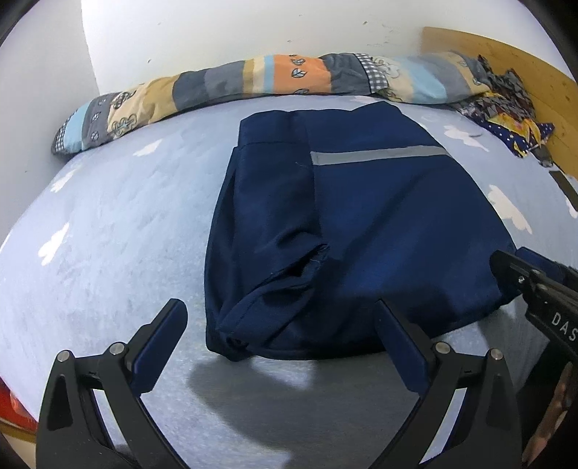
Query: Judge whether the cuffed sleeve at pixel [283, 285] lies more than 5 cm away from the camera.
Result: Yes
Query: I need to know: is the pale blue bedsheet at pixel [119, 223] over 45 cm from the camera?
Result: No
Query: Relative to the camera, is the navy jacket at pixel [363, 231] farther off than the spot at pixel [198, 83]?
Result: No
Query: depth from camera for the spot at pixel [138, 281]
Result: 16.3 cm
